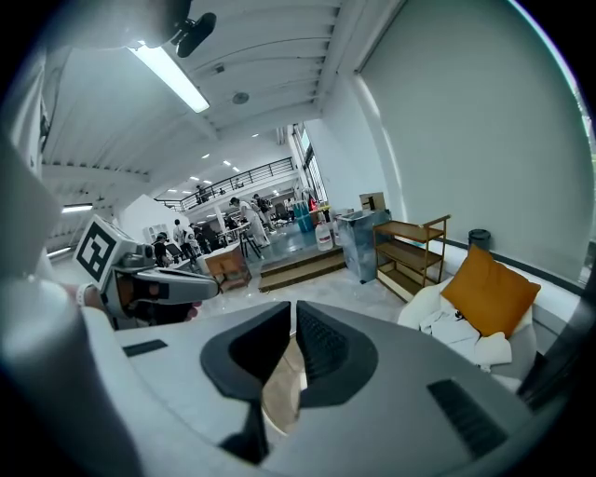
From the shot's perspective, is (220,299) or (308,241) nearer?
(220,299)

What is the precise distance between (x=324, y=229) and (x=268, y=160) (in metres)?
3.614

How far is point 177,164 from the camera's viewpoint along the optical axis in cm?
214.2

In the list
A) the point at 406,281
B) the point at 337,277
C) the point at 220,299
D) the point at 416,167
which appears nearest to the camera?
the point at 416,167

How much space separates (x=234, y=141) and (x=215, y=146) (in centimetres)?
38.3

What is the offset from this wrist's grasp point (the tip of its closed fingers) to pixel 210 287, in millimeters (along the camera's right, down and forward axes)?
(-101, 16, 50)

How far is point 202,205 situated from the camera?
4.310 m

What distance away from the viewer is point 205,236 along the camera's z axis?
11.077 ft

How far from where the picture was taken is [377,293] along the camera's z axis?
1.327 metres

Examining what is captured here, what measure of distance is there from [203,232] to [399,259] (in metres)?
4.124

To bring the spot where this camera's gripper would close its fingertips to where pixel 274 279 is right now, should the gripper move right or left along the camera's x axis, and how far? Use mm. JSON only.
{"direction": "left", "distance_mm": 344}

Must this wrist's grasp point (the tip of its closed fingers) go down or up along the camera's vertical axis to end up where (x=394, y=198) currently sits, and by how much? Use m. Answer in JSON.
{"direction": "up", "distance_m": 0.448}

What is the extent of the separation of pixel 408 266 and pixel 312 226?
9.480 ft

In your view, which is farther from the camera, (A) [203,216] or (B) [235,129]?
(A) [203,216]

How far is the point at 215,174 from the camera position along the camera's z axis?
436.6 cm

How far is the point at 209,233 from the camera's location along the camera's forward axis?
135.85 inches

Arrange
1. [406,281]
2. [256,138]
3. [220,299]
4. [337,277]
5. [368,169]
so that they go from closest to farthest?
[406,281] → [368,169] → [337,277] → [220,299] → [256,138]

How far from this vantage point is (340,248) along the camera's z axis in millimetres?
2390

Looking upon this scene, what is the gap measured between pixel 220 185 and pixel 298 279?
4305mm

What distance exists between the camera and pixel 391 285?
1.230 metres

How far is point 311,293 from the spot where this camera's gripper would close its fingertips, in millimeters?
1806

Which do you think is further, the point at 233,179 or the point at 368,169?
the point at 233,179

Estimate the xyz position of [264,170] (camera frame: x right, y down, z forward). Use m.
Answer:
(-1.105, -2.200, 4.585)

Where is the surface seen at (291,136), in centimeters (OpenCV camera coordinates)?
(-16.7, -343.7, 441.1)

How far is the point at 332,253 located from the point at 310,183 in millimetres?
3191

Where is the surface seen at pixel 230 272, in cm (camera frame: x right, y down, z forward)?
(-121.2, 73.3, 241.8)

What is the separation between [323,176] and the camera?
349.4 cm
